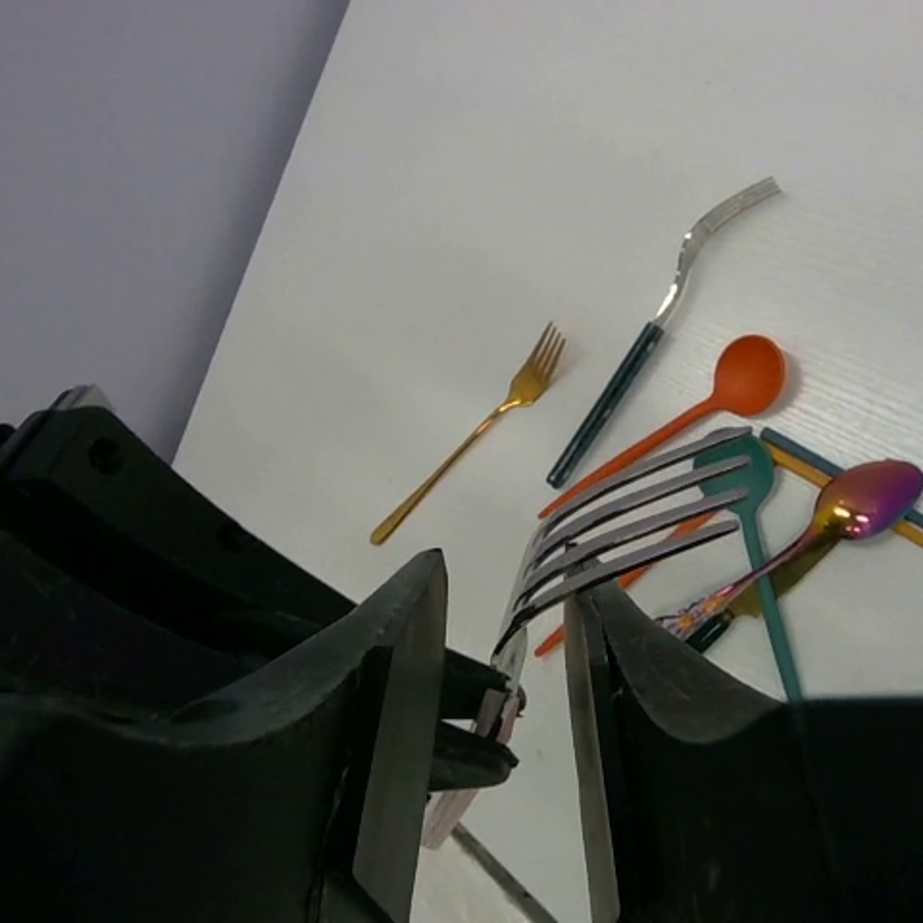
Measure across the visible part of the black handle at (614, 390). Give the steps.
True size ~ 11.4 cm
Edge pixels: (553, 486), (657, 325)
Size in the image = sqrt((657 - 553)**2 + (486 - 325)**2) = 192 px
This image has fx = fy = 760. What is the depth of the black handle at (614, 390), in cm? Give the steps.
Distance = focal length * true size / size in the image = 760 * 11.4 / 192 = 45.1 cm
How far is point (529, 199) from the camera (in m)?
0.51
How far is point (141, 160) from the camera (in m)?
0.60
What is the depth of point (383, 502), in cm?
55.4
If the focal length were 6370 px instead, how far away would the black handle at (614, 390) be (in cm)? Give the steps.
Distance = focal length * true size / size in the image = 6370 * 11.4 / 192 = 378.2 cm
